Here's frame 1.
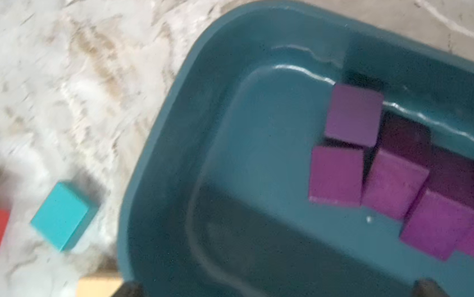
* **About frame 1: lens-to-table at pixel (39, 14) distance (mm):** 300
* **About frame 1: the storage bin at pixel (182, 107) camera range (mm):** 208
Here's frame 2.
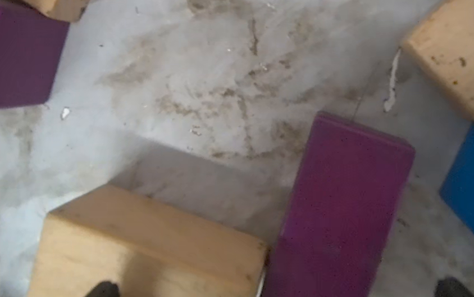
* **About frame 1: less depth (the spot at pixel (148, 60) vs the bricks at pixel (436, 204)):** bricks at pixel (436, 204)
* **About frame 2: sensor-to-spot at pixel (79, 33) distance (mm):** 132
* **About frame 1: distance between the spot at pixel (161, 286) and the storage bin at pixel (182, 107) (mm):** 86
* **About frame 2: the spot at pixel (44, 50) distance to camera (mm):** 126
